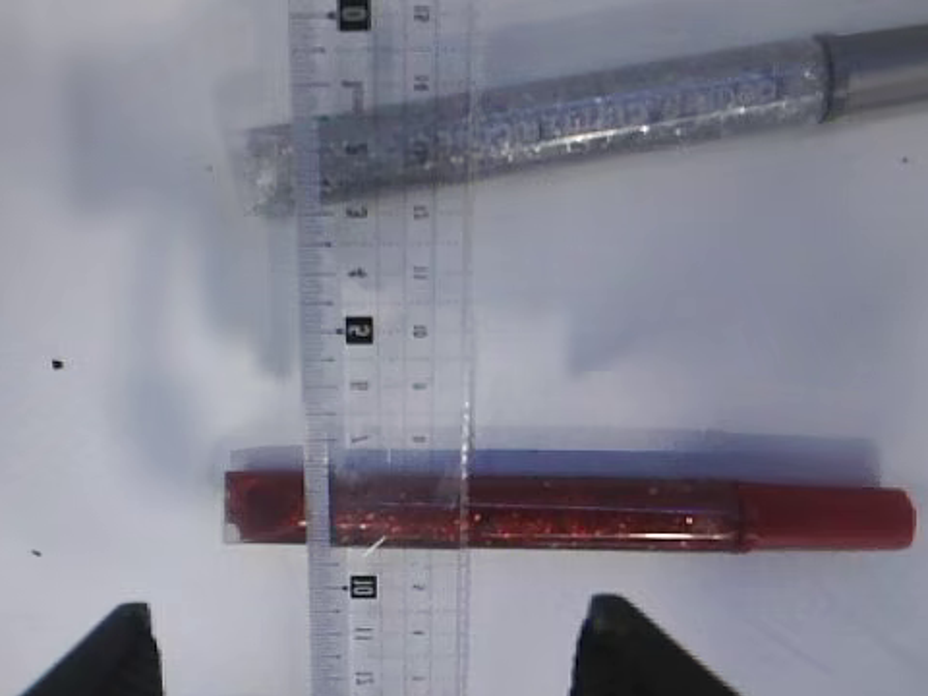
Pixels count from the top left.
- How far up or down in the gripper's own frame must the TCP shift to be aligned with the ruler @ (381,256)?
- up: 3.2 cm
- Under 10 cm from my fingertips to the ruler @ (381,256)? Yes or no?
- yes
